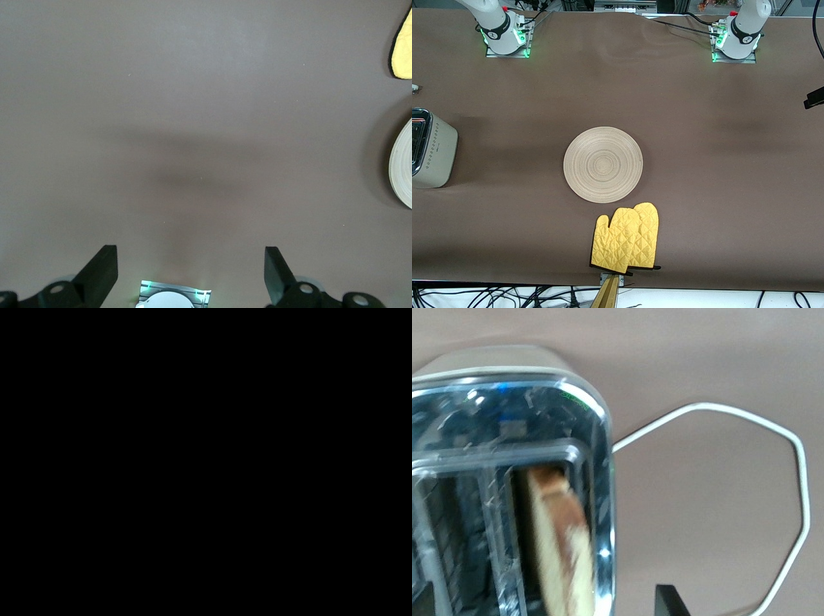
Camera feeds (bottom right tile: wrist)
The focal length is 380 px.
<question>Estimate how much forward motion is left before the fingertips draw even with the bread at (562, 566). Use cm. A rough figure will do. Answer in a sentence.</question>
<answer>The along-axis distance from the fingertips to the bread at (562, 566) works out to 4 cm.</answer>
